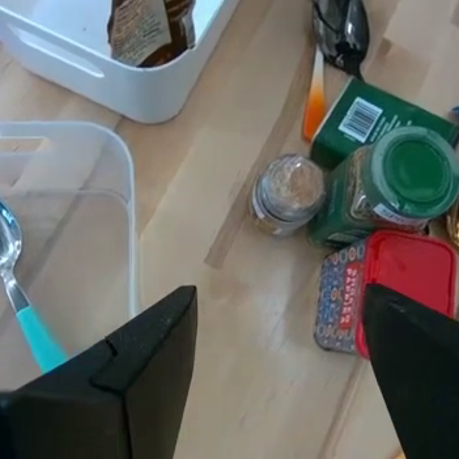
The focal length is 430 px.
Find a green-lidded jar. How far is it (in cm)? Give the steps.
Pixel: (395, 182)
Endpoints: (373, 145), (389, 227)
Apparent size = sqrt((389 - 373)**2 + (227 - 145)**2) = 84 px
True size ~ 4.0 cm
Depth = focal length * true size / apparent size = 430 * 4.0 / 84 = 20.5 cm
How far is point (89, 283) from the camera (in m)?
0.265
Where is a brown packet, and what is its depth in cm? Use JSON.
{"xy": [152, 21], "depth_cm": 23.2}
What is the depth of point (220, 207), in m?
0.286
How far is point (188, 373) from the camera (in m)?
0.094
